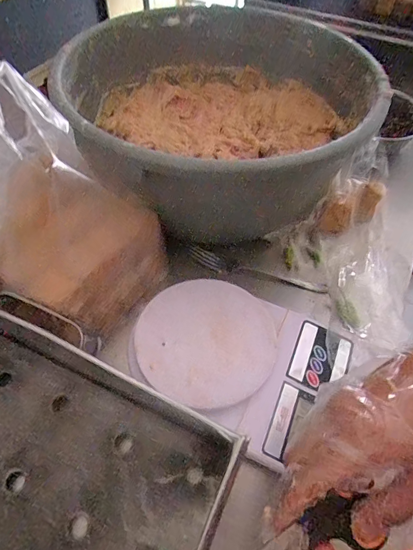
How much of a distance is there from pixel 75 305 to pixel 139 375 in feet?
0.286

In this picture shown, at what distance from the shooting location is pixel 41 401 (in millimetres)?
327

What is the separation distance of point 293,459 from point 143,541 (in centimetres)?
13.8

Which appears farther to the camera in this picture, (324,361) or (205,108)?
(205,108)

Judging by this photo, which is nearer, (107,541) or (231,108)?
(107,541)

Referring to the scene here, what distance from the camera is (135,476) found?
0.295 metres

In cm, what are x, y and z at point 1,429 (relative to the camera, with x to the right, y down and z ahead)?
(-18.2, 13.7, 31.5)

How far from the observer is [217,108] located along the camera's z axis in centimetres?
54.4

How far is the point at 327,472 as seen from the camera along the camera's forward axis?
0.683ft

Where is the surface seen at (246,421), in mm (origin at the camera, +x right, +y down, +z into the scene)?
(35, 129, 311)

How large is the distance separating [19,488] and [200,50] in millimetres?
599

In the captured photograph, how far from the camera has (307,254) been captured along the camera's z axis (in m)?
0.447

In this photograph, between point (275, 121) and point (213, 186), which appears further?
point (275, 121)

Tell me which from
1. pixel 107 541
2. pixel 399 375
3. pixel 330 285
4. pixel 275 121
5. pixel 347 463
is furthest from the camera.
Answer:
pixel 275 121

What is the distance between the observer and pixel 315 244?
452mm

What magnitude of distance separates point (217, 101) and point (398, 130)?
338 mm

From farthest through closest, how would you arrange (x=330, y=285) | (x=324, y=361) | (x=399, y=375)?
1. (x=330, y=285)
2. (x=324, y=361)
3. (x=399, y=375)

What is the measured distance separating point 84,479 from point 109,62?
501 mm

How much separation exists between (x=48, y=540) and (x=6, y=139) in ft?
0.961

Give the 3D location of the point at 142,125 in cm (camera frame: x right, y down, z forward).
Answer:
(-8.5, -20.0, 47.8)

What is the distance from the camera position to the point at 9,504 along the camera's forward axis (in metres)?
0.285

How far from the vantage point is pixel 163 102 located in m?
0.541

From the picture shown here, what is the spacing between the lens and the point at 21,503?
286mm
